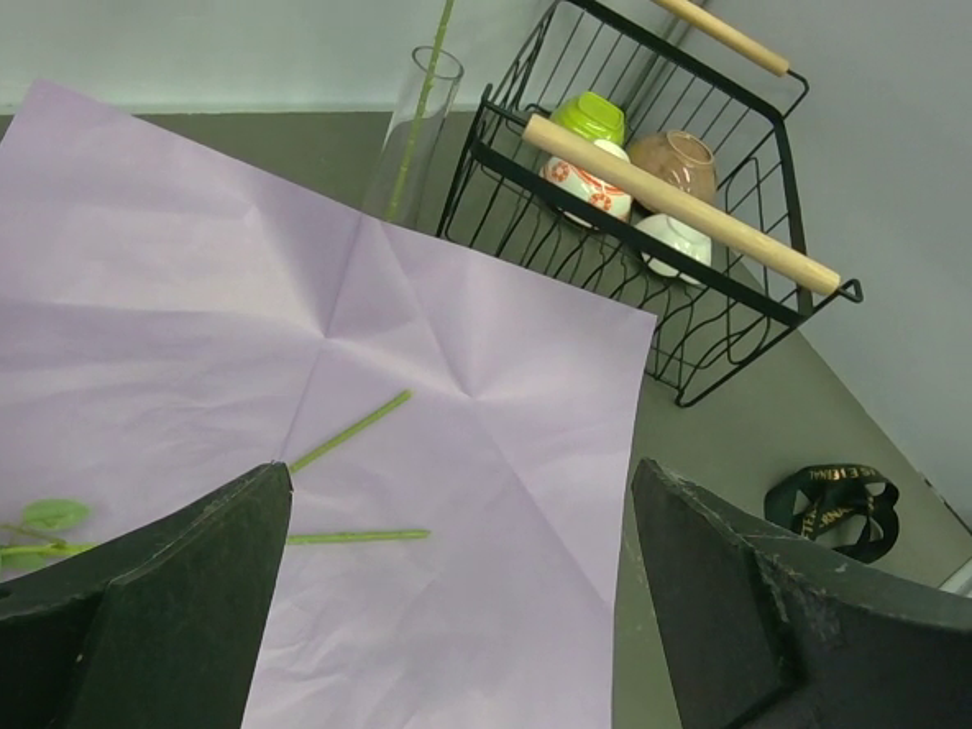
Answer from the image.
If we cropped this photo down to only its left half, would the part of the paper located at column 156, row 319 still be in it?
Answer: Yes
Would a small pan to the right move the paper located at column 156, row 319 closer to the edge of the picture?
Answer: Yes
